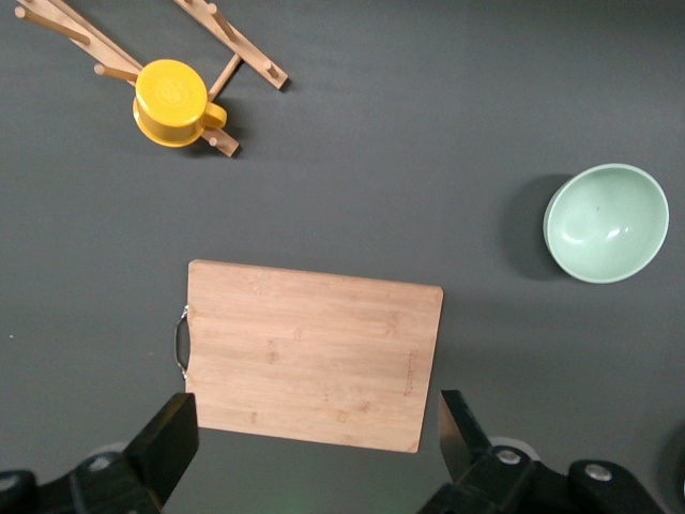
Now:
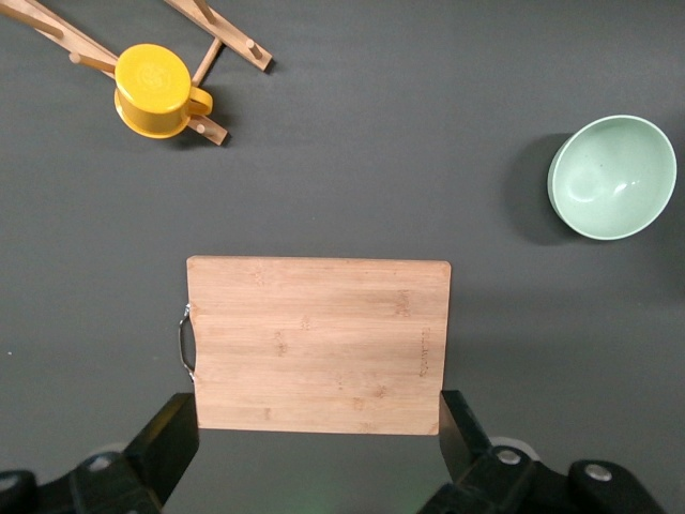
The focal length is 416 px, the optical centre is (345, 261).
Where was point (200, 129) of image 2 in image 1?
[213, 141]
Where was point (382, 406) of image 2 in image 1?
[365, 420]
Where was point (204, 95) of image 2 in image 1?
[219, 111]
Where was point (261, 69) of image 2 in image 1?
[277, 87]
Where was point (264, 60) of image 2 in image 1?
[280, 79]
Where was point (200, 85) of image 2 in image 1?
[216, 97]
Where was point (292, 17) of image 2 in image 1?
[311, 40]
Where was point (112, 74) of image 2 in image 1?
[133, 83]
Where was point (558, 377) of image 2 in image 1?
[538, 408]
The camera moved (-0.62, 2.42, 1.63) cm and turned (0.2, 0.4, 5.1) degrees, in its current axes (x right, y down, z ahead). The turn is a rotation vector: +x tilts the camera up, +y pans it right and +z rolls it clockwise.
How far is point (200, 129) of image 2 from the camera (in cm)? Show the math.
Match in image 1: (213, 141)
Lens distortion: small
With the camera's turn undone = (213, 141) rotated by (-0.2, -0.4, -5.1) degrees = (200, 155)
Parallax in y = 155 - 129 = 26 px
Pixels from centre = 155 - 261 = -106 px
Depth = (focal length × move down - pixels from centre × move ahead) / parallax = (416 × 2.42 - (-106) × 1.63) / 26 = (1006.72 - (-172.78)) / 26 = 1179.5 / 26 = 45.4 cm
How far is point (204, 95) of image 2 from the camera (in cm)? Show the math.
Match in image 1: (219, 111)
Lens distortion: small
With the camera's turn undone = (219, 111) rotated by (-0.2, -0.4, -5.1) degrees = (203, 124)
Parallax in y = 124 - 95 = 29 px
Pixels from centre = 124 - 261 = -137 px
Depth = (focal length × move down - pixels from centre × move ahead) / parallax = (416 × 2.42 - (-137) × 1.63) / 29 = (1006.72 - (-223.31)) / 29 = 1230.03 / 29 = 42.4 cm
